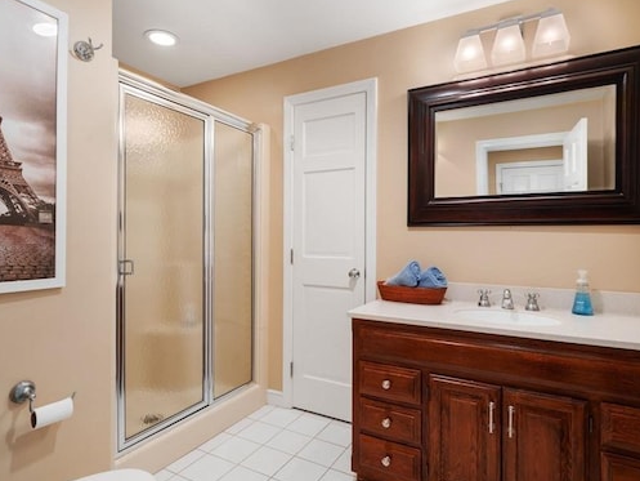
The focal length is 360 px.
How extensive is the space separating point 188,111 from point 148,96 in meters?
0.27

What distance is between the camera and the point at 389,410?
1687 millimetres

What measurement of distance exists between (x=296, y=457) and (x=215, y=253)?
1.28m

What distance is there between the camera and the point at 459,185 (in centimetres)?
207

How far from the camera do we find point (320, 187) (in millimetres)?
2476

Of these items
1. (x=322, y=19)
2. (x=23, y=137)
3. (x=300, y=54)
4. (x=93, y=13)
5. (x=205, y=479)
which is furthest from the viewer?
(x=300, y=54)

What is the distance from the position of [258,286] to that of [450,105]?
172 centimetres

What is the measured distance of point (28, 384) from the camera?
1.28 metres

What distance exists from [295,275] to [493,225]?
1.30 meters

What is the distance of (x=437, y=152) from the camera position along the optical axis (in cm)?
212

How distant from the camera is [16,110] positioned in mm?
1235

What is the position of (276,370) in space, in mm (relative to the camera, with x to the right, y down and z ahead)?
(-323, 953, 2634)

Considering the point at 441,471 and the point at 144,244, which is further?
the point at 144,244

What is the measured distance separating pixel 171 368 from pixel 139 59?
7.00 feet

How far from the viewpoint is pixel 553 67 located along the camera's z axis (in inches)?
71.8

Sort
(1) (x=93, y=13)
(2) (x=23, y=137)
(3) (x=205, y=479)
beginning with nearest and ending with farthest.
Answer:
(2) (x=23, y=137) < (1) (x=93, y=13) < (3) (x=205, y=479)

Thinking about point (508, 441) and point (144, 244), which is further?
point (144, 244)

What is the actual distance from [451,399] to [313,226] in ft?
4.48

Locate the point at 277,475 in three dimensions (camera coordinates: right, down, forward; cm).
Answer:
(-22, 120, 184)

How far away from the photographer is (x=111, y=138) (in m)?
1.56

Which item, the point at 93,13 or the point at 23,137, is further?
the point at 93,13

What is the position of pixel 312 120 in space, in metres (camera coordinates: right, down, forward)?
(-0.06, -0.83, 2.51)

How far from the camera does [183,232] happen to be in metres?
2.08
